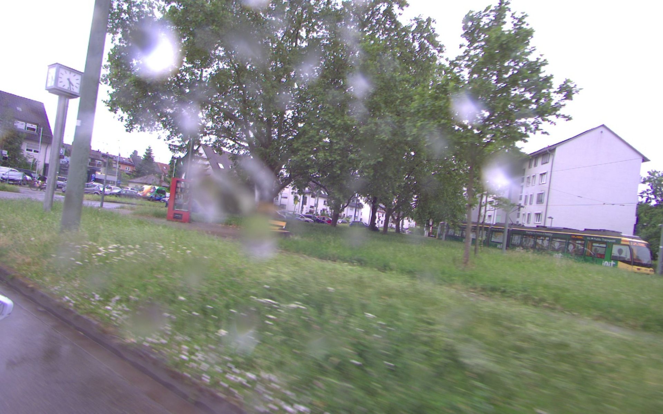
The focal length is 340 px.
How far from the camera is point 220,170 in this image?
66710 millimetres

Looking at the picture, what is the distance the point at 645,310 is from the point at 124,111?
21627 mm

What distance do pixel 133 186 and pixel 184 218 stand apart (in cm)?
7269

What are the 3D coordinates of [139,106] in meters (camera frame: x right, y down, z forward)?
(-10.30, -5.62, 18.14)

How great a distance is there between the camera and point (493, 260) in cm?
1688

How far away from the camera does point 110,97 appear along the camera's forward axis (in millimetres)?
16212

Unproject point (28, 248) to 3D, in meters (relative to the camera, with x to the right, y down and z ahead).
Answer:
(-5.16, 0.52, 5.79)

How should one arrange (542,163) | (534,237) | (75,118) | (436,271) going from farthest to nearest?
(542,163), (534,237), (436,271), (75,118)

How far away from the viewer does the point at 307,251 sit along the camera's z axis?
12.2 meters

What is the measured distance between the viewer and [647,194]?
56.9m

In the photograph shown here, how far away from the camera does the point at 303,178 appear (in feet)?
70.7

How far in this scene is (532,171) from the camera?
1963 inches

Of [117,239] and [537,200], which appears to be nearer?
[117,239]

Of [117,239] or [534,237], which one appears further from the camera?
[534,237]

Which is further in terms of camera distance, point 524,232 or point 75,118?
point 524,232

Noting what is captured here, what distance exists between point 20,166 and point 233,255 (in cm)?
6392

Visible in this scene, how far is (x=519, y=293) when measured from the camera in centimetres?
856

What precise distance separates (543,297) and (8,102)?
70.0 metres

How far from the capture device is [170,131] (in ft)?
74.5

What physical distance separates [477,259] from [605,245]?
1873 centimetres

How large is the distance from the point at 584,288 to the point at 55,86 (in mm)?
17650

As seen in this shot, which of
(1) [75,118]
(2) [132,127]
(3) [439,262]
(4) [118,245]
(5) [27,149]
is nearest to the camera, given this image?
(4) [118,245]

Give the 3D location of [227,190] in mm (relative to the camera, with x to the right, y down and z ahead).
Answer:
(-21086, -5020, 67898)
